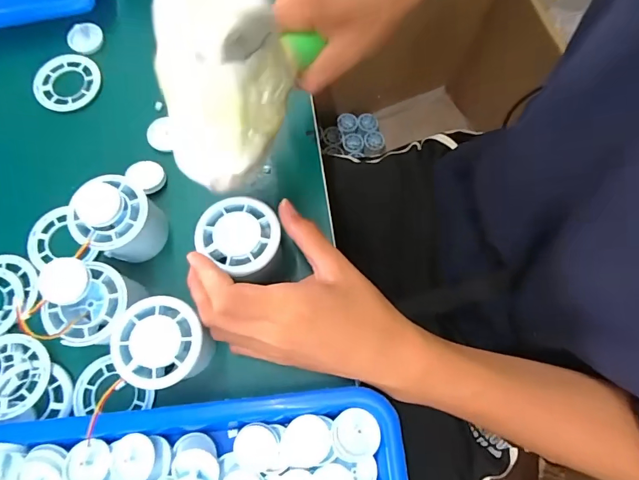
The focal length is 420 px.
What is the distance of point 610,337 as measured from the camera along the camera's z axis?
30.2 centimetres

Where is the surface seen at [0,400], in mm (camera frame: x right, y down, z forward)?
(-225, 113, 298)

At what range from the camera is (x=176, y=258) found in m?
0.358

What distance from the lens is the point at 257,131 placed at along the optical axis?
249 mm

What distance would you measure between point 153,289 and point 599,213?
336 mm

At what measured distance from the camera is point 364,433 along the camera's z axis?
10.90 inches

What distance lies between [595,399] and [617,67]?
223mm

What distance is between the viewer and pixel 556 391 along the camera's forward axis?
301 millimetres

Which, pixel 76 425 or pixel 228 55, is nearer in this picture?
pixel 228 55

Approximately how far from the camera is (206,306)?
26.8 centimetres

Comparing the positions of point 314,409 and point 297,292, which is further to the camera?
point 314,409

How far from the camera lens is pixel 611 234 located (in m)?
0.282

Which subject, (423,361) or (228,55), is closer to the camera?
(228,55)

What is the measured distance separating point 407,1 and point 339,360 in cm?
24.6

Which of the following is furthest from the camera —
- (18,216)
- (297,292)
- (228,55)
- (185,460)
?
(18,216)

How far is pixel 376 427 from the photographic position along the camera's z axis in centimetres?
28.1

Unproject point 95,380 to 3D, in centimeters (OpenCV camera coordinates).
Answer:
(-16.6, 10.4, 31.3)

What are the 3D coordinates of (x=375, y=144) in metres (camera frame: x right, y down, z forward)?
(0.149, -0.254, 1.115)

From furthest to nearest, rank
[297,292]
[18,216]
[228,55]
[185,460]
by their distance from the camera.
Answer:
[18,216]
[185,460]
[297,292]
[228,55]

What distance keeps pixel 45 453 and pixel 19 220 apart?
0.187m

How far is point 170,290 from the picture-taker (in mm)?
347

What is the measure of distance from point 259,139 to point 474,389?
0.719 feet

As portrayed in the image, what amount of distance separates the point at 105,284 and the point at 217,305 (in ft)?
0.294
